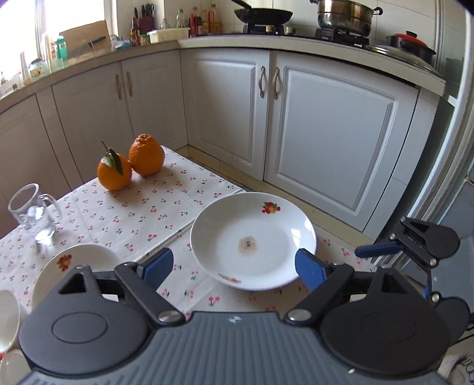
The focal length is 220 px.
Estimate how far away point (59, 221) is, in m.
0.35
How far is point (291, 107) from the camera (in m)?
0.84
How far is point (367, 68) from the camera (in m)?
0.54
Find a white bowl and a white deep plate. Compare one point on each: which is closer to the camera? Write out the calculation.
White bowl: pixel (101, 258), depth ≈ 27.9 cm
White deep plate: pixel (247, 238), depth ≈ 33.7 cm
Depths: 27.9 < 33.7
Closer: white bowl
